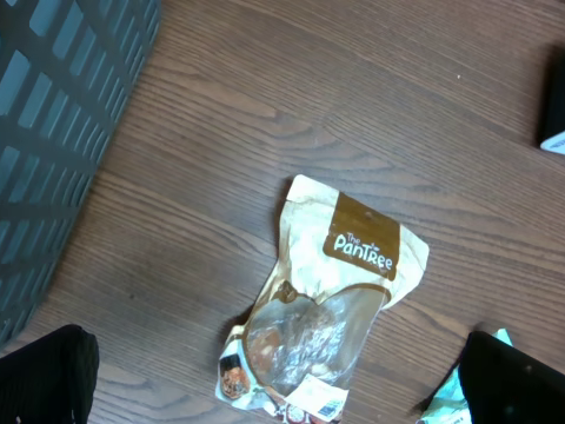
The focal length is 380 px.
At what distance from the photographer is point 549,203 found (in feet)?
1.374

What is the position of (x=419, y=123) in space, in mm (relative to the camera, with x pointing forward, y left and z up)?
(402, -143, 93)

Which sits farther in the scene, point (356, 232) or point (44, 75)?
point (356, 232)

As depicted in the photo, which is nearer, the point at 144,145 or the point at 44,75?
the point at 44,75

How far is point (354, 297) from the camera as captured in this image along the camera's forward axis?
33.5 cm

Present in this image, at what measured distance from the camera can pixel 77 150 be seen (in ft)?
0.867

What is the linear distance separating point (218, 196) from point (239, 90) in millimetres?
107

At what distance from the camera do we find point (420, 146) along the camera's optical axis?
1.315 ft

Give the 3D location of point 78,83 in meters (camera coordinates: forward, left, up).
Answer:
(0.222, 0.121, 0.076)

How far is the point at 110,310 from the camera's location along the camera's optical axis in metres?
0.350

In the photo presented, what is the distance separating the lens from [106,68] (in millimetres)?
257

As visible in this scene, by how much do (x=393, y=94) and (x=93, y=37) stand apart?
29.0 cm

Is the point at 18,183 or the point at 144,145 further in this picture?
the point at 144,145

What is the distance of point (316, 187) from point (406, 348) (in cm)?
19.0

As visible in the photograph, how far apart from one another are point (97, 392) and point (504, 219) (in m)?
0.442

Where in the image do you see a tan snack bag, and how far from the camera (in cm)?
(336, 296), 33.9 cm

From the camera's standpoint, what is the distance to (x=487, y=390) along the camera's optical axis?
85mm

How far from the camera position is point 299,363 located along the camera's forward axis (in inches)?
12.89

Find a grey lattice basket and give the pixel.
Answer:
(5, 154)
